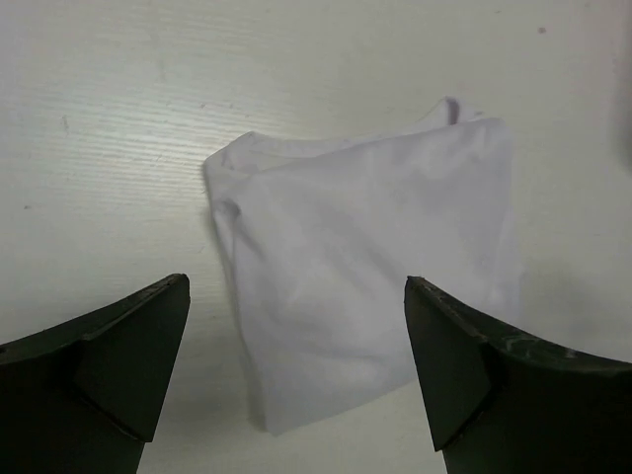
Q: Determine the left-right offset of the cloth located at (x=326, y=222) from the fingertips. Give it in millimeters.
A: 17 millimeters right
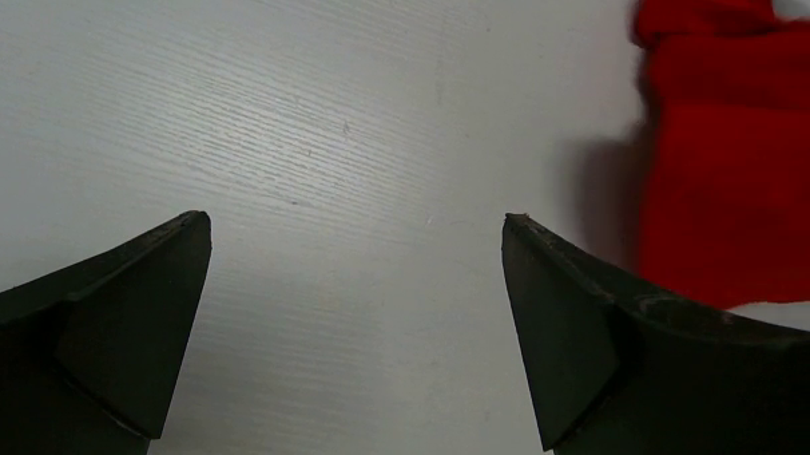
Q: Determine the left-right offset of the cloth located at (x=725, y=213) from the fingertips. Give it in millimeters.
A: 216 millimeters right
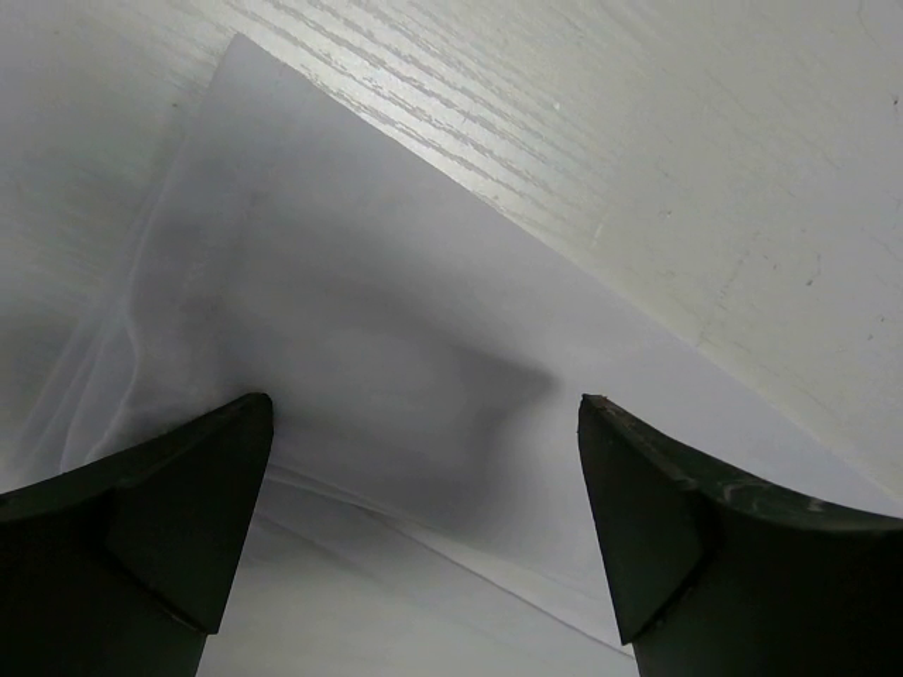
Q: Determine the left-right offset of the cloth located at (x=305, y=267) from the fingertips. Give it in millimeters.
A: 29 millimeters left
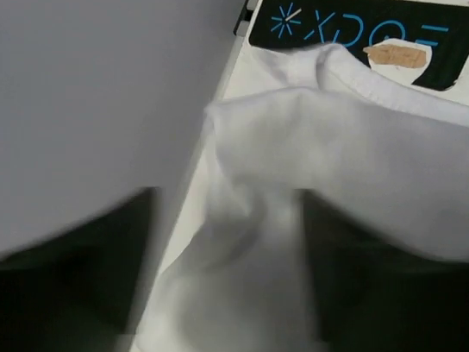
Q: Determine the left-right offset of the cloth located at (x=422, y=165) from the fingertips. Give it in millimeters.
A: 79 millimeters right
